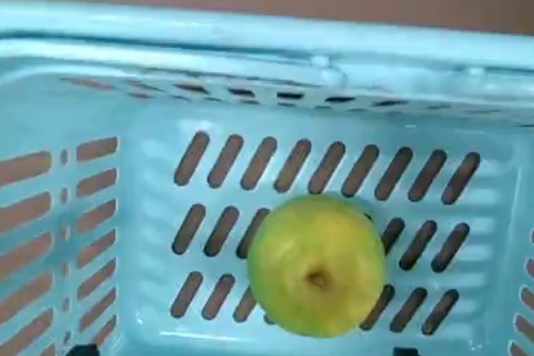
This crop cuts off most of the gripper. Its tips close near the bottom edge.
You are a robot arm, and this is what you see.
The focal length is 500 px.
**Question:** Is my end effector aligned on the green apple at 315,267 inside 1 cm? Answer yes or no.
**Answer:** No

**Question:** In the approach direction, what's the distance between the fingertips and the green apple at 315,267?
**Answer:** 0.112 m from the fingertips.

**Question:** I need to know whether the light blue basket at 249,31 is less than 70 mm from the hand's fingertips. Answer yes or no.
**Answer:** No

